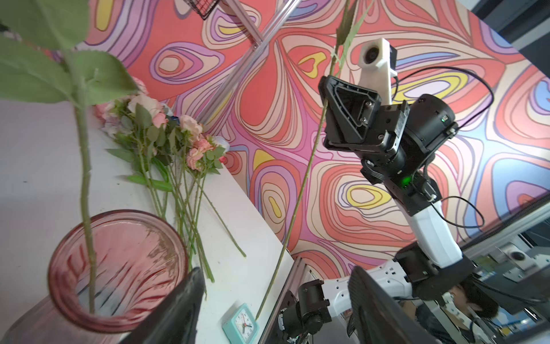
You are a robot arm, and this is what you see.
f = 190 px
<question>If a torch held at the camera lights two identical objects, which ends up lit more weakly, the teal clock located at (239,327) or the vase located at (138,245)?
A: the teal clock B: the vase</question>
<answer>A</answer>
<question>If pixel size alone were used to judge real size, would that method underestimate or overestimate the vase located at (138,245) relative to the teal clock located at (239,327)?
A: underestimate B: overestimate</question>
<answer>B</answer>
<question>Looking from the camera, should the label 'the vase located at (138,245) is on the right of the teal clock located at (239,327)' be rejected?
A: yes B: no</question>
<answer>A</answer>
<question>Sweeping your gaze from the left side of the picture, which of the vase located at (138,245) or the teal clock located at (239,327) would you notice earlier?
A: the teal clock B: the vase</question>
<answer>B</answer>
